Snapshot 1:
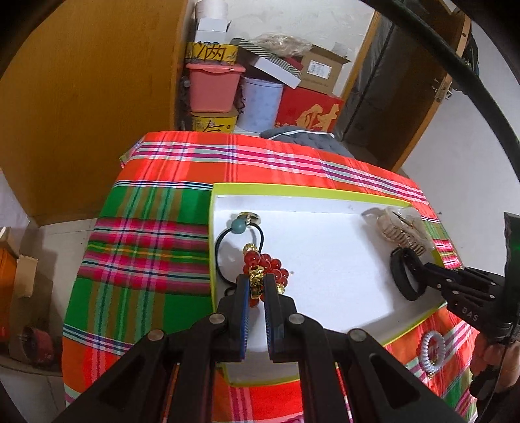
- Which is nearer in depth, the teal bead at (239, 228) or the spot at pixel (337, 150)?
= teal bead at (239, 228)
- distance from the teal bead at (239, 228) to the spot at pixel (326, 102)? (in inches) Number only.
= 42.2
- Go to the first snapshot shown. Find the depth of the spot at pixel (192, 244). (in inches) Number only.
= 6.4
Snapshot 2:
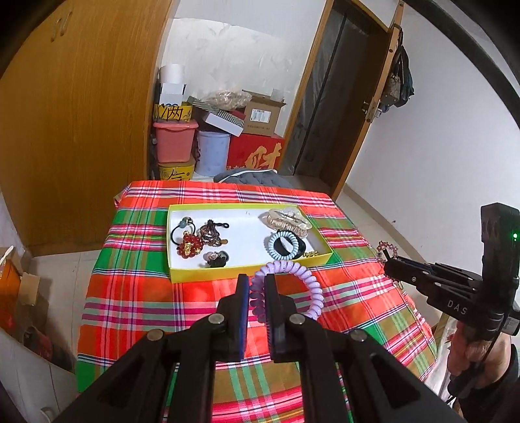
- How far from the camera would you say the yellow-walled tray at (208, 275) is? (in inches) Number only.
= 10.6
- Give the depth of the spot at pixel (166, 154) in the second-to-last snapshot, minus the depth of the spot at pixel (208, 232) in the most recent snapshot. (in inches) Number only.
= -4.6
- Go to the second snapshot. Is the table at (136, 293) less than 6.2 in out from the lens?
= no
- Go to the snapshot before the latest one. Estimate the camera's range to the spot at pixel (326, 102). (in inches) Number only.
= 35.4
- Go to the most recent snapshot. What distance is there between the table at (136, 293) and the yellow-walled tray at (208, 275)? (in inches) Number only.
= 4.2
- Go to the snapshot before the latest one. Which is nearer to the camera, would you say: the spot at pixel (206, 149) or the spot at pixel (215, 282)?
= spot at pixel (215, 282)
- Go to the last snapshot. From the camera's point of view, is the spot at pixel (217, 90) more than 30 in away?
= yes
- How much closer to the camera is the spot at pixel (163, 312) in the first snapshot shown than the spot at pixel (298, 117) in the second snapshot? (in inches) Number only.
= 60.1
